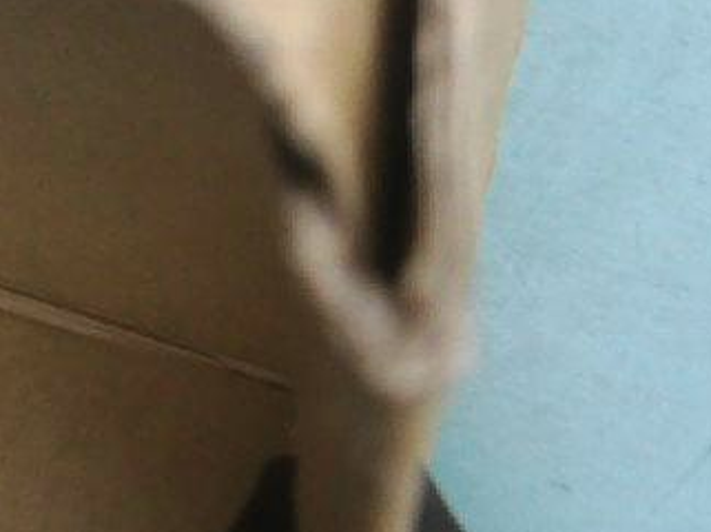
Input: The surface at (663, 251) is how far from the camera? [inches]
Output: 11.1 in
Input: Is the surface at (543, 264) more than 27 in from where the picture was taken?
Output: no
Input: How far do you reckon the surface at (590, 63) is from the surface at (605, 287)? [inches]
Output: 2.3 in
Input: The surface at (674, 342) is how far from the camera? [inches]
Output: 10.9 in
